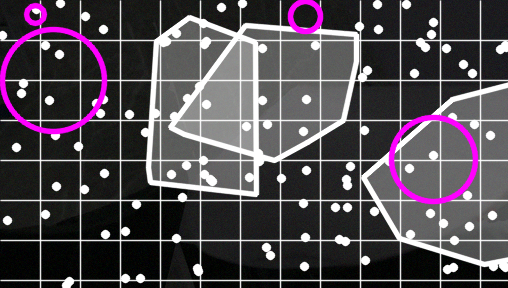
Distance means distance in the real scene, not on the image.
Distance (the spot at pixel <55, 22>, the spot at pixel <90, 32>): 4 centimetres
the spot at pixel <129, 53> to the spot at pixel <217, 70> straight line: 13 centimetres
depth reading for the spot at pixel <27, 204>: 25 centimetres
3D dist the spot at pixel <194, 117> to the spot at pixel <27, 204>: 21 centimetres
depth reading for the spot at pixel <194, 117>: 37 centimetres
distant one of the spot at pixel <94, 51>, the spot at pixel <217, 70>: the spot at pixel <217, 70>
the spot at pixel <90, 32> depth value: 35 centimetres
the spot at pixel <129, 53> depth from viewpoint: 37 centimetres
